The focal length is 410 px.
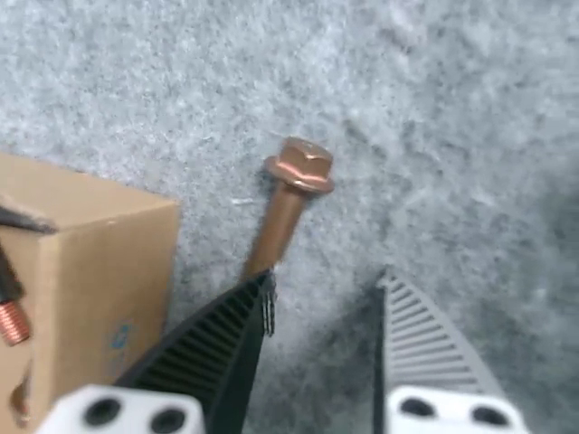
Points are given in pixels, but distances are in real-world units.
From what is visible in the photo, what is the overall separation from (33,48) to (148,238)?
0.267ft

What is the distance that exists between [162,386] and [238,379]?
1.7cm

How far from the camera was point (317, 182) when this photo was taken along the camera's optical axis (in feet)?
0.362

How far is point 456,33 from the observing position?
103 millimetres

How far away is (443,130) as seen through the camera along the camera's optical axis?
10.8cm

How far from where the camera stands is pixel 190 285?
0.465ft

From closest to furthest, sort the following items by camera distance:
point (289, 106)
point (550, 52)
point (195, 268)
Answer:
1. point (550, 52)
2. point (289, 106)
3. point (195, 268)

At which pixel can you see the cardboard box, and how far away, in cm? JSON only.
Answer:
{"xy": [82, 262], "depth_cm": 9.6}

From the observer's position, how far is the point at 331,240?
124 mm

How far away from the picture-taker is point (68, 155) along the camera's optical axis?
0.478 feet

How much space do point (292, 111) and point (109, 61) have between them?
0.209ft

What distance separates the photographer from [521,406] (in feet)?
0.386

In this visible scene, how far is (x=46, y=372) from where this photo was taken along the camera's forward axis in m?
0.096

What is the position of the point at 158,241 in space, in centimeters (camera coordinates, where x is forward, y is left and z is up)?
(12.7, 4.1, -0.8)

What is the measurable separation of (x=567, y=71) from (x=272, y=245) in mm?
88

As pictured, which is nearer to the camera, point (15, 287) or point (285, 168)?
point (285, 168)

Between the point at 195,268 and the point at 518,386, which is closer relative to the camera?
the point at 518,386

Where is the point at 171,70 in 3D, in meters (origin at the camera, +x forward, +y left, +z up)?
(0.127, 0.037, 0.045)
